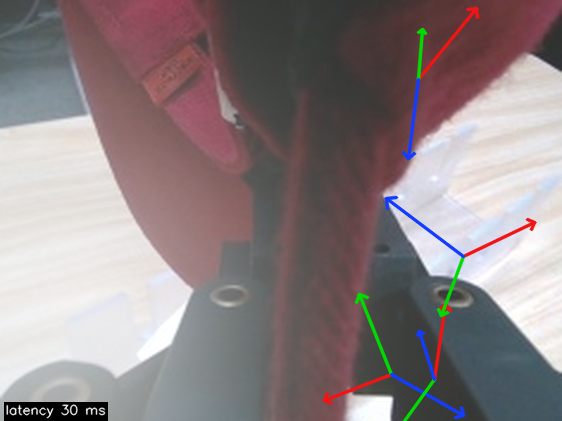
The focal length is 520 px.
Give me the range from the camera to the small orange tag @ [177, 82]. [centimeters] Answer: The distance from the camera to the small orange tag @ [177, 82] comes out to 12.4 centimeters.
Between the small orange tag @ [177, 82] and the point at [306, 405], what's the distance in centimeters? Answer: The distance of the small orange tag @ [177, 82] from the point at [306, 405] is about 8.7 centimeters.
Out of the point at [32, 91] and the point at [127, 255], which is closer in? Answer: Between the point at [32, 91] and the point at [127, 255], the one that comes first in depth is the point at [127, 255].
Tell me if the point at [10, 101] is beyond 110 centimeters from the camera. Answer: yes
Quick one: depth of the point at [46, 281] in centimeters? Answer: The point at [46, 281] has a depth from the camera of 29.1 centimeters.
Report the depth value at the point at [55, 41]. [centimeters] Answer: The distance from the camera to the point at [55, 41] comes out to 170.0 centimeters.
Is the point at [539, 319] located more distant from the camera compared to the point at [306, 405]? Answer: yes
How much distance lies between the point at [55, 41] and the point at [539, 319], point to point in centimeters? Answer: The straight-line distance between the point at [55, 41] and the point at [539, 319] is 177.8 centimeters.
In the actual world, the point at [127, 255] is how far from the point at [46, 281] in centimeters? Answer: Measured in 3D, the distance from the point at [127, 255] to the point at [46, 281] is 4.8 centimeters.
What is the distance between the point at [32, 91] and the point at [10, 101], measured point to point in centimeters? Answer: In the real scene, the point at [32, 91] and the point at [10, 101] are separated by 7.2 centimeters, point to point.
